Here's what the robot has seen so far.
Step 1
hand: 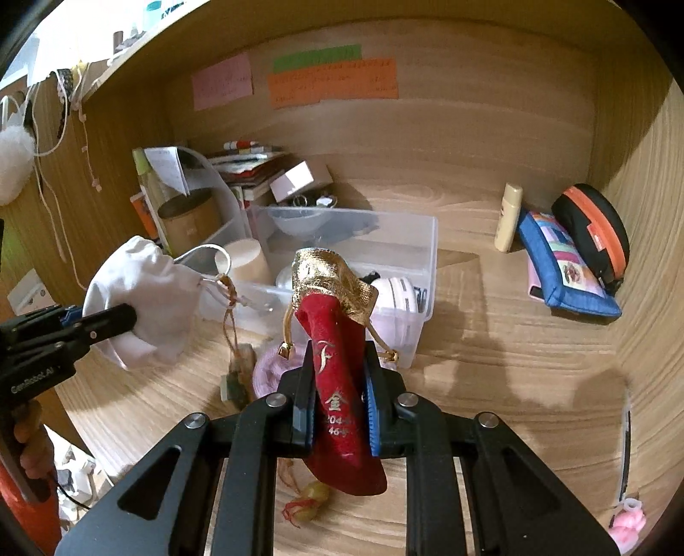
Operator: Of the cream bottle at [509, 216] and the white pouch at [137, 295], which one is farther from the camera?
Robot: the cream bottle
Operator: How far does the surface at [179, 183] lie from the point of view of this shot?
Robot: 28.5 cm
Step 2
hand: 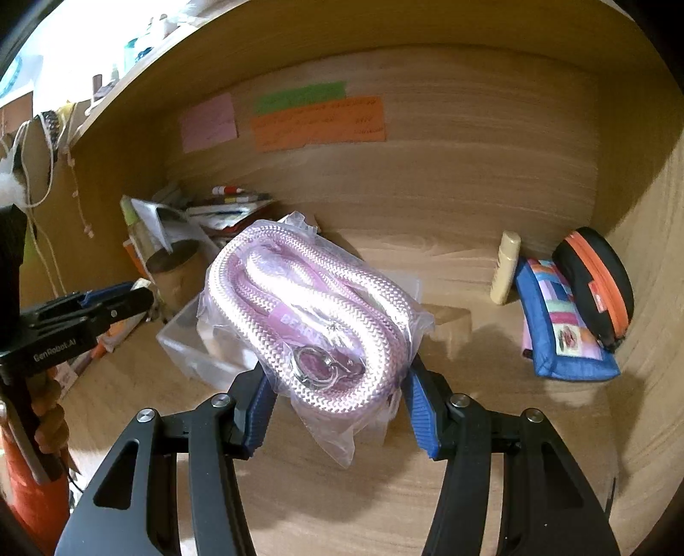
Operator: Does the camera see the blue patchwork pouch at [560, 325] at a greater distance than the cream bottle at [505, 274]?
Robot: no
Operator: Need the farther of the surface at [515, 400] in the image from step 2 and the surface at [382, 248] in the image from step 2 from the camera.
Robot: the surface at [382, 248] in the image from step 2
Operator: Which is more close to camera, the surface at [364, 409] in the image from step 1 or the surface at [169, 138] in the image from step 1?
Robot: the surface at [364, 409] in the image from step 1
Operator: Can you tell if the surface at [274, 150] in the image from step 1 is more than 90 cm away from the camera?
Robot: no
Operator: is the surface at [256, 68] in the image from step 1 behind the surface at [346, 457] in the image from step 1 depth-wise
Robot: yes
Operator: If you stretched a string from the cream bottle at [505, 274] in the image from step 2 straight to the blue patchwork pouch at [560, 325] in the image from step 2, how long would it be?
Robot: 11.4 cm
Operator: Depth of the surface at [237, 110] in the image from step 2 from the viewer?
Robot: 33.6 cm
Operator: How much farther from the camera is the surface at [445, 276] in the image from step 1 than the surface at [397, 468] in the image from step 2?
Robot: 13.4 cm
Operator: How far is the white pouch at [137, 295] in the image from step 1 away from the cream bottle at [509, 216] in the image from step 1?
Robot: 41.7 cm
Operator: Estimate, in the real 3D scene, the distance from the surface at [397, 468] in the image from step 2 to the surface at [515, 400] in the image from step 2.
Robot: 14.0 cm
